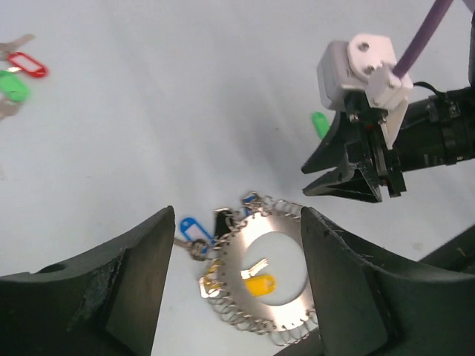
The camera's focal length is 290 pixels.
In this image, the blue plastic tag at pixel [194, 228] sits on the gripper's left.
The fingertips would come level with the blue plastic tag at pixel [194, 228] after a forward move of 93 mm.
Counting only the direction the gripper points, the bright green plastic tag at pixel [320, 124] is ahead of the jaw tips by 250 mm.
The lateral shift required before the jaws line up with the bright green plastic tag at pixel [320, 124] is 120 mm right.
